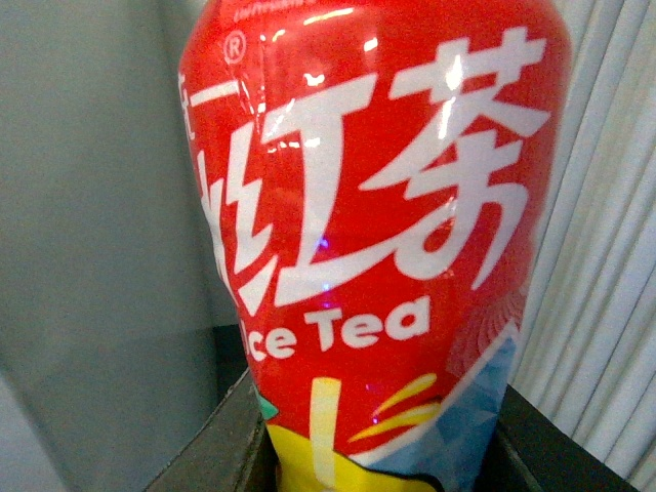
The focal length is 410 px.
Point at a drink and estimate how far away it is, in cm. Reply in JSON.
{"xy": [368, 206], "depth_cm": 5.9}
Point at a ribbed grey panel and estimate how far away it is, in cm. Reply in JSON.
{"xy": [606, 255], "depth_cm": 45.0}
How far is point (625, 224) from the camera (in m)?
0.423
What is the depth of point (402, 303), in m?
0.060
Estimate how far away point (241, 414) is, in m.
0.071
